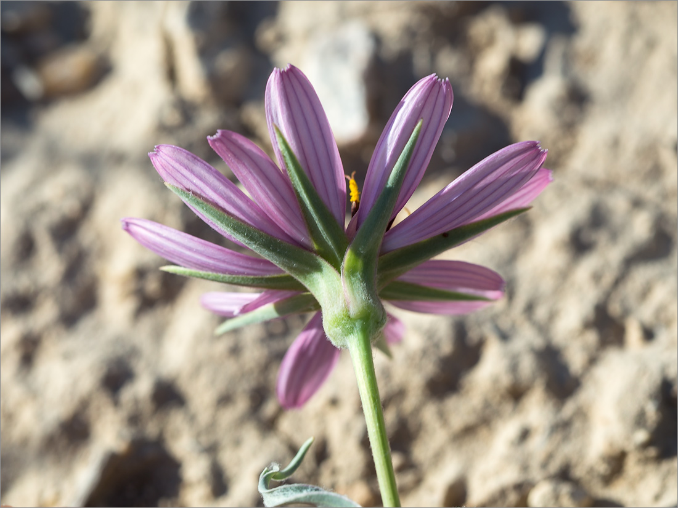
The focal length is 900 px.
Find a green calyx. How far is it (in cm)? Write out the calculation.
Pixel: (368, 252)
Edge pixels: (352, 336), (421, 120)
Size in the image = sqrt((421 - 352)^2 + (336 - 120)^2) = 227 px
True size: about 2.0 cm
Depth = focal length * true size / size in the image = 900 * 2.0 / 227 = 7.9 cm
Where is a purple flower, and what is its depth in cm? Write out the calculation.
Pixel: (309, 231)
Edge pixels: (139, 242), (549, 181)
Size in the image = sqrt((549 - 139)^2 + (242 - 181)^2) = 415 px
True size: about 3.9 cm
Depth = focal length * true size / size in the image = 900 * 3.9 / 415 = 8.5 cm
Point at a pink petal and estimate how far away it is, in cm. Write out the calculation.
Pixel: (469, 195)
Edge pixels: (381, 250), (544, 150)
Size in the image = sqrt((544 - 381)^2 + (250 - 150)^2) = 191 px
True size: about 1.8 cm
Depth = focal length * true size / size in the image = 900 * 1.8 / 191 = 8.5 cm
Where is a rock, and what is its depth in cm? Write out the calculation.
Pixel: (343, 76)
Edge pixels: (339, 25), (346, 143)
Size in the image = sqrt((346 - 339)^2 + (143 - 25)^2) = 118 px
True size: about 1.8 cm
Depth = focal length * true size / size in the image = 900 * 1.8 / 118 = 13.7 cm
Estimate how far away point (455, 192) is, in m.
0.085
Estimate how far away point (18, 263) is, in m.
0.128
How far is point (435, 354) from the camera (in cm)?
11.4
